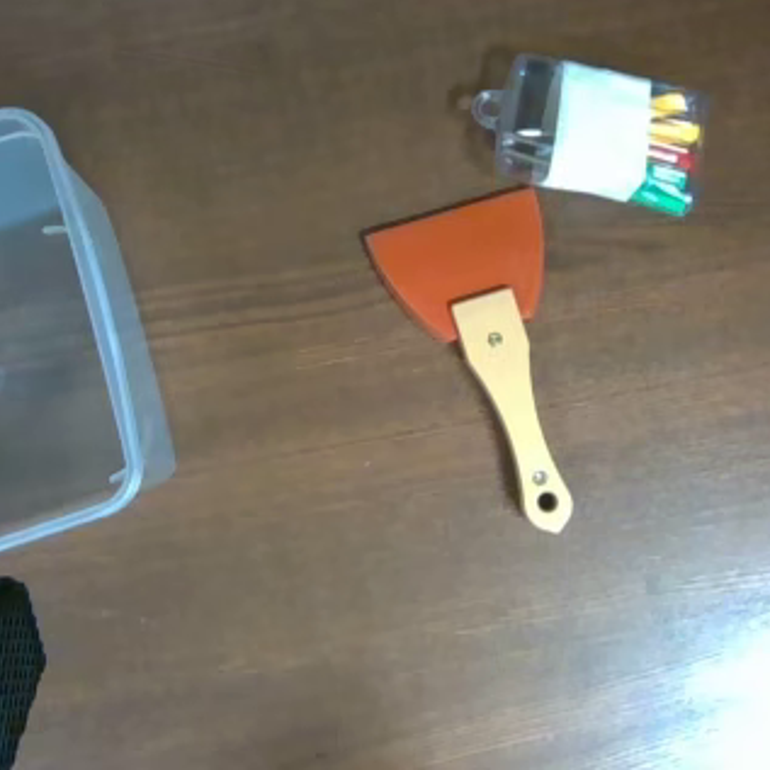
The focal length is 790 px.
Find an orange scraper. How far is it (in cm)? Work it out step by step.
Position in the image: (457, 258)
Opposite edges: (448, 208), (542, 528)
Apparent size = sqrt((542 - 448)**2 + (528 - 208)**2) = 334 px
Real size ~ 18.0 cm
Distance from the camera = focal length * real size / apparent size = 790 * 18.0 / 334 = 42.6 cm
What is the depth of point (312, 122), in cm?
45.4
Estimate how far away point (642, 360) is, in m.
0.436
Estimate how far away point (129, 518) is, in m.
0.420
